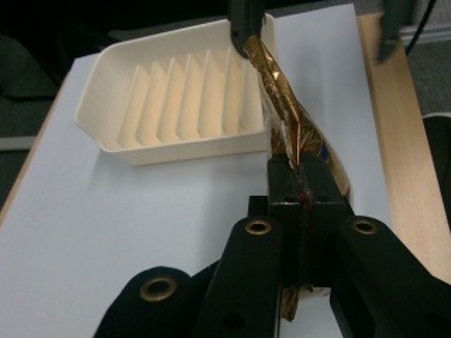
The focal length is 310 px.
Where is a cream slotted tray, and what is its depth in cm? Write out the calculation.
Position in the image: (171, 109)
Edge pixels: (158, 34), (175, 160)
Size in pixels = sqrt((175 - 158)^2 + (160 - 34)^2) = 127 px
True size ≈ 16.0 cm
Distance = focal length * true size / size in pixels = 310 * 16.0 / 127 = 39.1 cm
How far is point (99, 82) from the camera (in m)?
0.38
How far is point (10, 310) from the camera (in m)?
0.35
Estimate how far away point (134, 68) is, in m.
0.41
